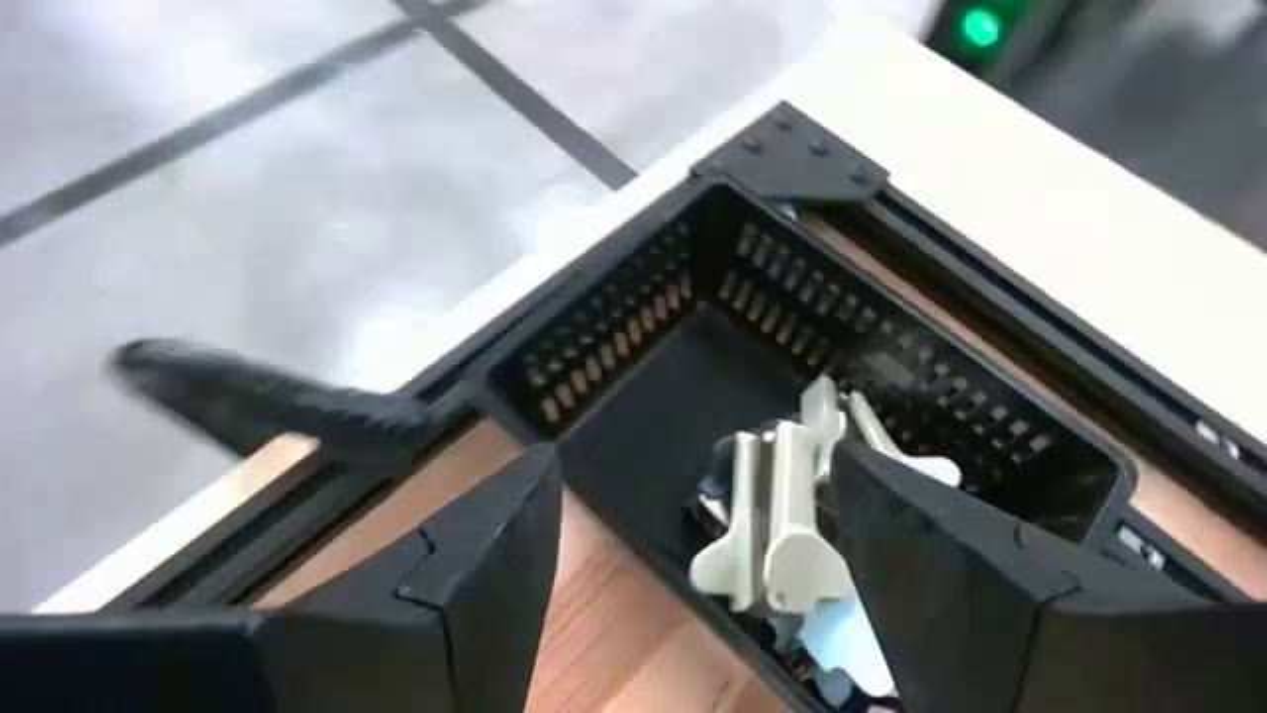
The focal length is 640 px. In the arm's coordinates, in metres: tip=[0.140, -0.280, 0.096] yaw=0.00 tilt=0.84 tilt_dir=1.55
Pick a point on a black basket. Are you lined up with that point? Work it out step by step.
Black basket: pixel (654, 339)
Spot straight below the gripper: (671, 573)
Gap right in the picture: about -0.005 m
Gap up in the picture: about 0.085 m
Picture right, in the arm's axes = (cos(yaw), sin(yaw)) = (cos(0.00), sin(0.00)) = (1.000, 0.000)
Picture up, in the arm's axes = (-sin(yaw), cos(yaw)) = (0.000, 1.000)
Move = gap right * picture right + gap up * picture up = -0.005 * (1.000, 0.000) + 0.085 * (0.000, 1.000) = (-0.005, 0.085) m
Goal = tip + move = (0.140, -0.280) + (-0.005, 0.085) = (0.135, -0.195) m
Length of the move = sqrt((-0.005)^2 + 0.085^2) = 0.085 m
Lined up (within 0.02 m)? 0.085 >= 0.02, so no
